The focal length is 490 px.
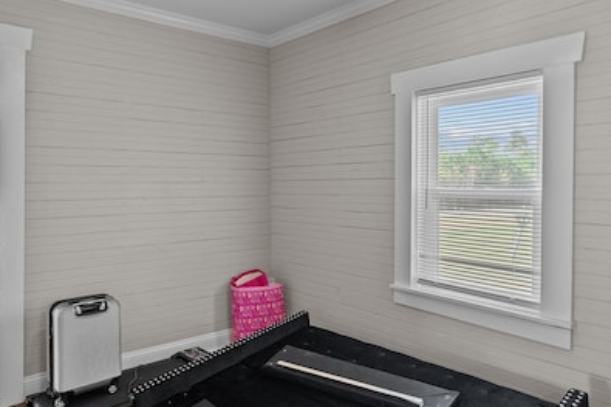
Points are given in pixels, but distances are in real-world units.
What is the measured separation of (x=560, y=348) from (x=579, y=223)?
25.5 inches

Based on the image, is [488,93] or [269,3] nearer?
[488,93]

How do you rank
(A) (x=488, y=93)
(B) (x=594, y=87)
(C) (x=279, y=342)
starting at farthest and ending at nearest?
1. (C) (x=279, y=342)
2. (A) (x=488, y=93)
3. (B) (x=594, y=87)

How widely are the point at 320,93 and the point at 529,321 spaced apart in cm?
220

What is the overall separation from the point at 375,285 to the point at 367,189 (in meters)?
0.68

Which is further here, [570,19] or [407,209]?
[407,209]

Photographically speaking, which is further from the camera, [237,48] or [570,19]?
[237,48]

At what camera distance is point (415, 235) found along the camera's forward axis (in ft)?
10.7

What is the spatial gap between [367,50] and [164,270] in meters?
2.25

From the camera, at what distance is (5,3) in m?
2.94

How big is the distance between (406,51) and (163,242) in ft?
7.40

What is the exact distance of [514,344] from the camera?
2.77 m

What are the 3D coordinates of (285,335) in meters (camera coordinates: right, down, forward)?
(-0.15, 0.93, 3.49)

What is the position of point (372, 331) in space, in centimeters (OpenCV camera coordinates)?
(47, 91, 352)

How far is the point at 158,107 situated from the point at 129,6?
0.75 meters

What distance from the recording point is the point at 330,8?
3644mm

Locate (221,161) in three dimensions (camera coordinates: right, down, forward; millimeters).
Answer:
(-711, -355, 4068)

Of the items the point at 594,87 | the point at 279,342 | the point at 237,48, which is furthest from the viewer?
the point at 237,48

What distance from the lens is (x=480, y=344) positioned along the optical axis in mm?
2916

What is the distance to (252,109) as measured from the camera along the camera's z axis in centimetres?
429

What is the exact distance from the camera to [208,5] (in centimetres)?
352

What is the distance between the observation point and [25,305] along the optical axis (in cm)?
306

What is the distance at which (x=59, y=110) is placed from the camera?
3.17 meters
